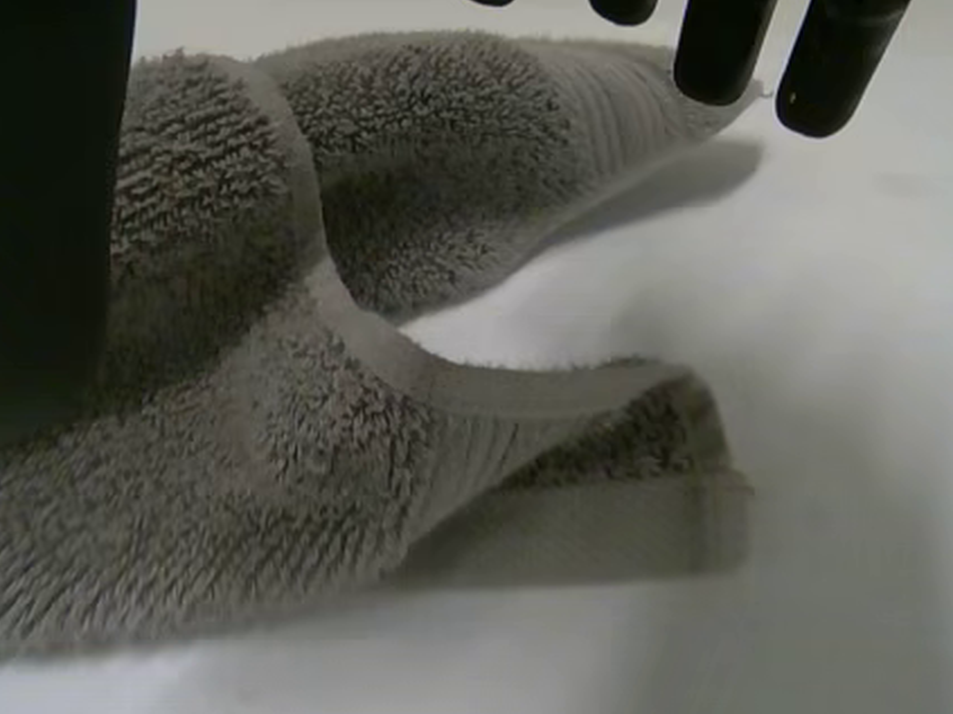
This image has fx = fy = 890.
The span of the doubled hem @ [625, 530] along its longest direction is 7.1 centimetres.
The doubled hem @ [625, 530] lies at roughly 18.9 centimetres from the camera.
